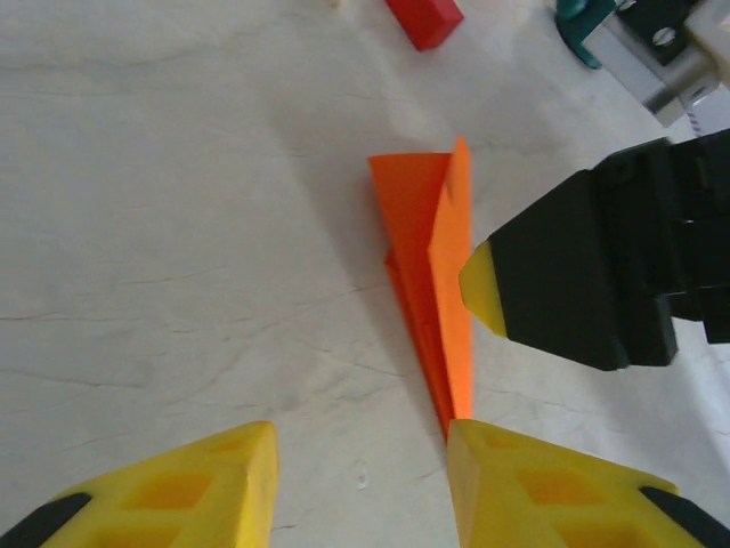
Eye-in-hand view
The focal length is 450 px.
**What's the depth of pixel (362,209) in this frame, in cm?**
25.6 centimetres

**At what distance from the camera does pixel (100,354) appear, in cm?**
16.8 centimetres

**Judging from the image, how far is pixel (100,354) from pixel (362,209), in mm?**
149 millimetres

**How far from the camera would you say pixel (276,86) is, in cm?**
25.3 centimetres

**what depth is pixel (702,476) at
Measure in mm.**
342 millimetres

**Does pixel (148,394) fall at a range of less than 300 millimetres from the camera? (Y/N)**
Y

